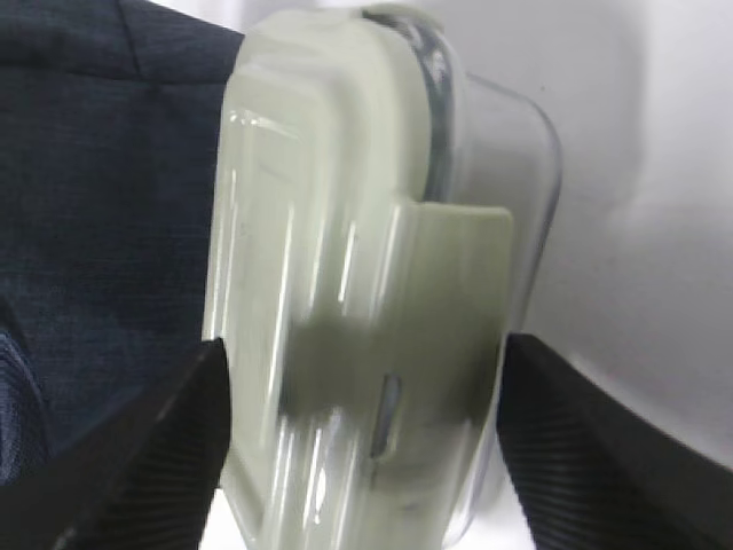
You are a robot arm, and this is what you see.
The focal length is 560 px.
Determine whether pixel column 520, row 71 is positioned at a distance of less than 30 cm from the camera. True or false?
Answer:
True.
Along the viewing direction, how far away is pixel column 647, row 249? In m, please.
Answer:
0.119 m.
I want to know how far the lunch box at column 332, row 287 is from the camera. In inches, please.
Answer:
4.5 in.
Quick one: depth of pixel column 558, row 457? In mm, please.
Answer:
90 mm.
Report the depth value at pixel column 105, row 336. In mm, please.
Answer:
210 mm.
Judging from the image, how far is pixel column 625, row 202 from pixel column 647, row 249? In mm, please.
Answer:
11 mm.
